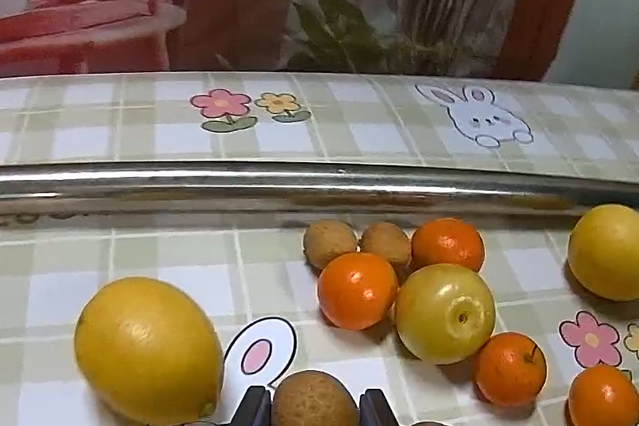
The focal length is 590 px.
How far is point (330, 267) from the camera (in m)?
0.26
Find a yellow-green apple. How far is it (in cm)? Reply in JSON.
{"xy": [445, 313], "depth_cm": 24.1}
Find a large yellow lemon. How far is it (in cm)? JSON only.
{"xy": [149, 350], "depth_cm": 19.5}
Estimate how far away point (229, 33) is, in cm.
57.4
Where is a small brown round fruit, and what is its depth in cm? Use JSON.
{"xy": [316, 422], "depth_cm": 13.4}
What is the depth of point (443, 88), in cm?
44.7
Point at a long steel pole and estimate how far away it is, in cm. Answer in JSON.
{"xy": [284, 185], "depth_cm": 29.7}
